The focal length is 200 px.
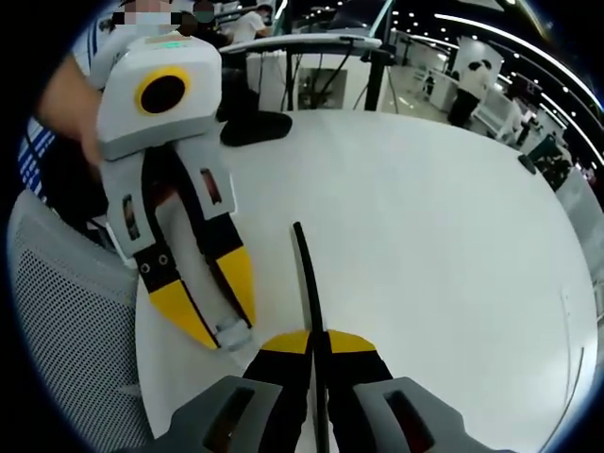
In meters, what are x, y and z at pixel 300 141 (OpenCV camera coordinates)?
(-0.013, -0.123, 0.245)

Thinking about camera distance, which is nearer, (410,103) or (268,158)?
(268,158)

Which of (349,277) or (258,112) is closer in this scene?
(349,277)

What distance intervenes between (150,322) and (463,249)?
0.297 m

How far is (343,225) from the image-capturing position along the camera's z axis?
17.0 cm

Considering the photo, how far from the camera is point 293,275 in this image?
144 millimetres

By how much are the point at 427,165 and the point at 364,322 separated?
0.749 ft

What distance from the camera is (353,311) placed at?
0.130 m

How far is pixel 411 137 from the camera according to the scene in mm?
278

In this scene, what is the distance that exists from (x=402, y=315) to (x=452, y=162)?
269mm

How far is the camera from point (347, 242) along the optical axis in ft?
0.529

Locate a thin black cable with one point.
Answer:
[308, 274]

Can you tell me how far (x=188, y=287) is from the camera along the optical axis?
133 millimetres

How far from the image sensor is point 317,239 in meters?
0.162

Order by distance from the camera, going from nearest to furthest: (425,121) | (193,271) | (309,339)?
(309,339), (193,271), (425,121)

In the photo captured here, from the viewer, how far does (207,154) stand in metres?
0.109

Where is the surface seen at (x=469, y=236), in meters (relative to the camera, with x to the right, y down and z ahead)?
(0.176, 0.003, 0.170)

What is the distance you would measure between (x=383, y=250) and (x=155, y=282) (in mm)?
163
